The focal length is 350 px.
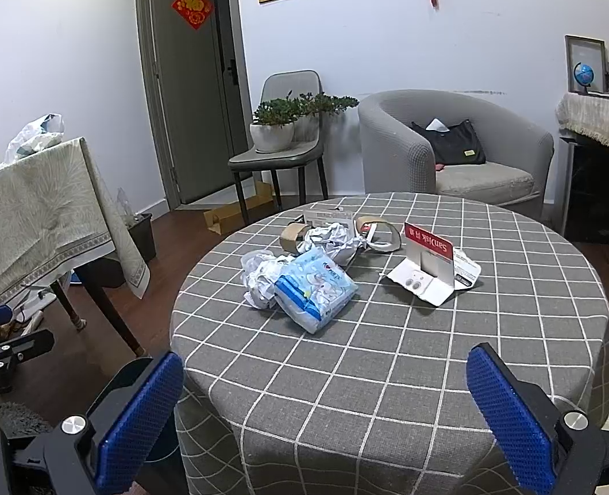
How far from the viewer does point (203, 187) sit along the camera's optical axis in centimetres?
280.4

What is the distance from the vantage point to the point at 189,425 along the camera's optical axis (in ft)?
1.04

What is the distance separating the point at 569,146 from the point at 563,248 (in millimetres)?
1285

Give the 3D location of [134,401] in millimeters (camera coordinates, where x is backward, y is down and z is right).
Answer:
(-82, 42, -47)

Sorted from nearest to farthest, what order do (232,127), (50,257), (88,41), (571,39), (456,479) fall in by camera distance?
(456,479)
(50,257)
(571,39)
(88,41)
(232,127)

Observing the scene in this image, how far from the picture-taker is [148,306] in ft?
4.50

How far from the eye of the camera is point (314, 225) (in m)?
0.44

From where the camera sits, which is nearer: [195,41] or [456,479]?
[456,479]

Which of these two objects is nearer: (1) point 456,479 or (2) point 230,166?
(1) point 456,479

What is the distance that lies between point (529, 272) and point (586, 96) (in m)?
1.34

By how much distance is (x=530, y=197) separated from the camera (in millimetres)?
1167

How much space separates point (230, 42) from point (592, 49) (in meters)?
2.71

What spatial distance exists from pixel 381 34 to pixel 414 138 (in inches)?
35.92

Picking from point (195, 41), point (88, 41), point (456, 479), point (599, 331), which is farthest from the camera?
point (195, 41)

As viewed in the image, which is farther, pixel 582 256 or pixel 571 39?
pixel 571 39

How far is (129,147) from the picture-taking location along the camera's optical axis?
2.19 metres

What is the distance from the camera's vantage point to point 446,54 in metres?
1.46

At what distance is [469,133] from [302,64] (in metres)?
0.97

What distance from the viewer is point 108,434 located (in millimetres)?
68

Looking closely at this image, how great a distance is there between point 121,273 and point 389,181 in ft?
4.25

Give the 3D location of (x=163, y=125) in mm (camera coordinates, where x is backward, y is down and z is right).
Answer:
(-2406, -918, -1075)

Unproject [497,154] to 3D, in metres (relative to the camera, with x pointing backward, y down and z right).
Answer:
(-1.314, -0.399, 0.824)

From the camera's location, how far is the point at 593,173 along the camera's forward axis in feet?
3.87
